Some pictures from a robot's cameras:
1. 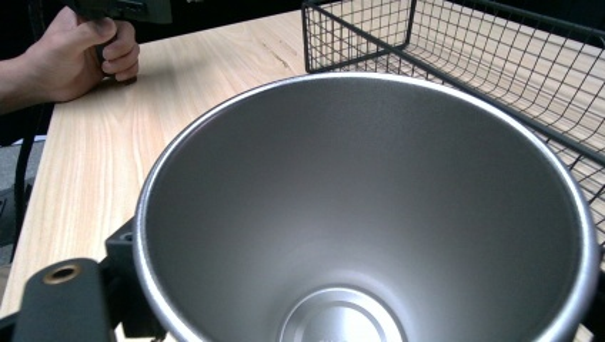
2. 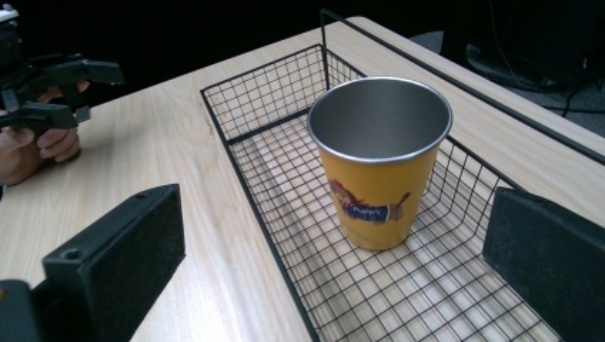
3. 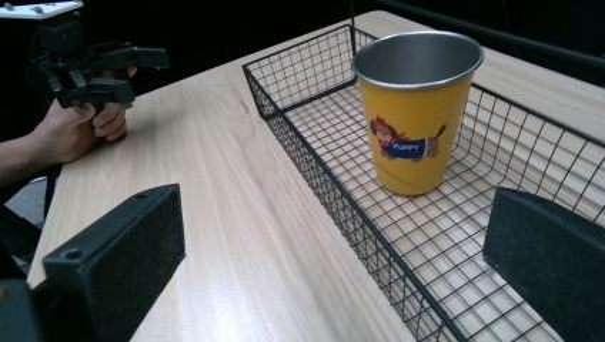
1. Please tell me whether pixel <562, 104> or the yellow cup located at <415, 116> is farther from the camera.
pixel <562, 104>
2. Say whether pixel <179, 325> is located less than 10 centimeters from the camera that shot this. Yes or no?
no
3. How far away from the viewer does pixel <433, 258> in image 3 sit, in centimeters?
22.6 centimeters
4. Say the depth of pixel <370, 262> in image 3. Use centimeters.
23.4 centimeters
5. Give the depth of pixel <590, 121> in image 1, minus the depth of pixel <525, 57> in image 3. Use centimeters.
-118.0 centimeters
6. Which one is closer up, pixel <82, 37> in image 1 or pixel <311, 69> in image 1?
pixel <82, 37> in image 1
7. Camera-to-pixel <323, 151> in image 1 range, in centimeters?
10.3 centimeters
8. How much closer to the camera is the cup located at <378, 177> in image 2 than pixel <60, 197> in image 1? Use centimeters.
6.8 centimeters
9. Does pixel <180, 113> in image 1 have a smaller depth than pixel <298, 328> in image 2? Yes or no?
no
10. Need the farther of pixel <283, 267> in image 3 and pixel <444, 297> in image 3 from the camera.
pixel <283, 267> in image 3
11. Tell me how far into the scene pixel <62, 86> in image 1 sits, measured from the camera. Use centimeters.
33.1 centimeters
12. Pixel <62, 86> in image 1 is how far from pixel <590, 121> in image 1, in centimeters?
51.2 centimeters
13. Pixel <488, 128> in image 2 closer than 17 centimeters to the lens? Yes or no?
no
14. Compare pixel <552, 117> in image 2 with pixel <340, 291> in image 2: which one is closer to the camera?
pixel <340, 291> in image 2
